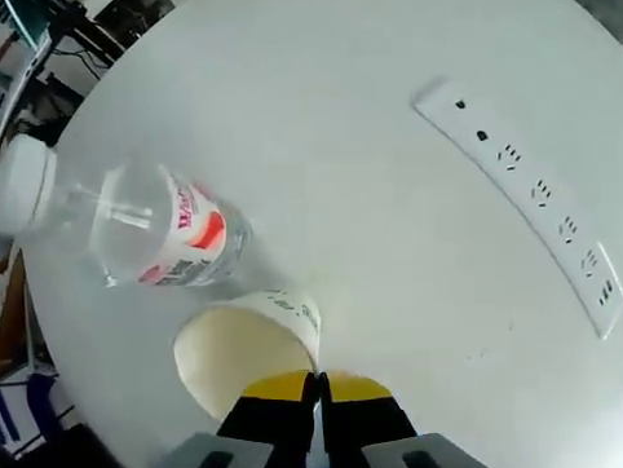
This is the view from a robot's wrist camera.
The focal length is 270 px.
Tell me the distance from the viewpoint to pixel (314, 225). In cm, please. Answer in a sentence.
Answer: Pixel (314, 225) appears at a camera distance of 20.9 centimetres.
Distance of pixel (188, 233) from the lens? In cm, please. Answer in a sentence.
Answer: From where the picture was taken, pixel (188, 233) is about 11.2 centimetres away.
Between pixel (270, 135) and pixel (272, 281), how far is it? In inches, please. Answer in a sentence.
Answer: As the crow flies, pixel (272, 281) to pixel (270, 135) is 4.9 inches.
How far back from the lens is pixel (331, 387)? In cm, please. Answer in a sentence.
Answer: From where the picture was taken, pixel (331, 387) is about 8.9 centimetres away.
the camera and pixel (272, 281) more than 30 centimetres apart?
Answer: No
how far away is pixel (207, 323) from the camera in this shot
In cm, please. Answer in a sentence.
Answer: Along the camera's viewing axis, pixel (207, 323) is 12.1 centimetres out.
